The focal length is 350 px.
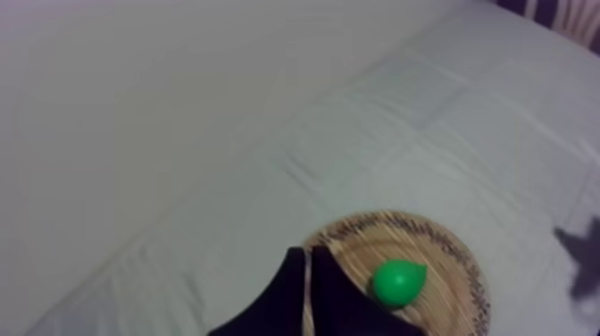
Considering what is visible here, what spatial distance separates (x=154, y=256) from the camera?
613mm

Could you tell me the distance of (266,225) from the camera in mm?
614

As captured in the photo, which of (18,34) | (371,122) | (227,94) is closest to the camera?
(18,34)

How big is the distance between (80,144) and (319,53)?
0.465 m

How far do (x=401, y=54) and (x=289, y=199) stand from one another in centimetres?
45.9

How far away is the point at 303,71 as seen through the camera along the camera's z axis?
65.3 cm

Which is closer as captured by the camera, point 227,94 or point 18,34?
point 18,34

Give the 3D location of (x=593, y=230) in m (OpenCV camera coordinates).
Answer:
(0.523, 0.105, 0.442)

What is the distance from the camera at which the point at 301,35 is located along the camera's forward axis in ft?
1.988

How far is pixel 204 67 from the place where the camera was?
0.526 m

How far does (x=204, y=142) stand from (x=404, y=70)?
49.4cm

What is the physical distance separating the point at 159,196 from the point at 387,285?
1.361ft

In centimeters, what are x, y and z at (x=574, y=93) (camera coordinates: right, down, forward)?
(66.4, -18.8, 62.3)

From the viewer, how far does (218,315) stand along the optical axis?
526 mm

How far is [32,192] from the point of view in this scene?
428 mm

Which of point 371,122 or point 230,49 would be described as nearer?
point 230,49

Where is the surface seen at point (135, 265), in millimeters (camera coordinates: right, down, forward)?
(-319, 184, 599)

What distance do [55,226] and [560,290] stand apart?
83.4cm

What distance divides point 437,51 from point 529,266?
578 millimetres

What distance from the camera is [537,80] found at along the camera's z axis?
0.672m

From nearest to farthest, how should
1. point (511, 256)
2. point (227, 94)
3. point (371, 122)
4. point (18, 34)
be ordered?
point (18, 34), point (511, 256), point (227, 94), point (371, 122)

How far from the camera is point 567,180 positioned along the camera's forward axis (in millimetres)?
507

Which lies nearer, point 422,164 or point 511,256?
point 511,256
